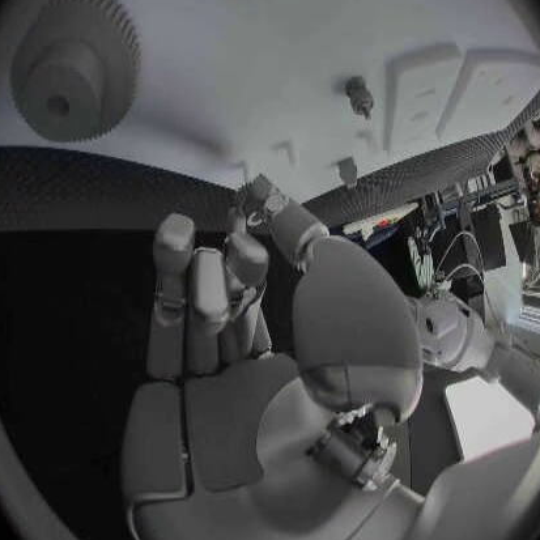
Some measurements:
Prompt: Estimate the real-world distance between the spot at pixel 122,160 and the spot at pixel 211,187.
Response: 3.7 in.

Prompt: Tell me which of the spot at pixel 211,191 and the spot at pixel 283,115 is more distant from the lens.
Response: The spot at pixel 211,191.

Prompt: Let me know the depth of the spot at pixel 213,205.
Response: 8.6 in.

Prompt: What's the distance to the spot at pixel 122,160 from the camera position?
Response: 3.5 in.

